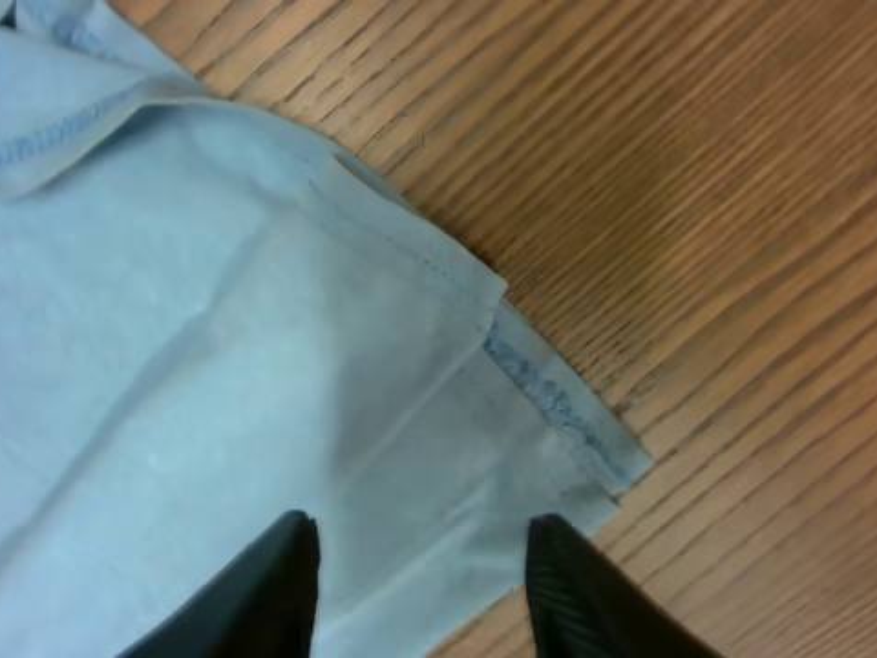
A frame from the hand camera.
The cloth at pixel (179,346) sideways from the fingers: how far?
7.1 centimeters to the left
